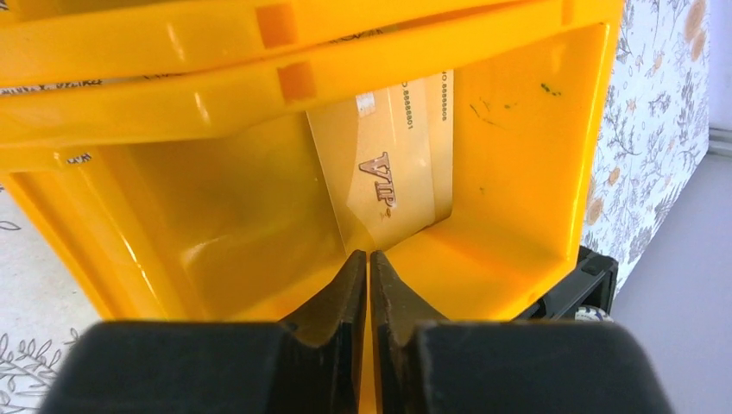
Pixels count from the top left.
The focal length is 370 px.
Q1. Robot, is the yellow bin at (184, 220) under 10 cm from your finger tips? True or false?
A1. true

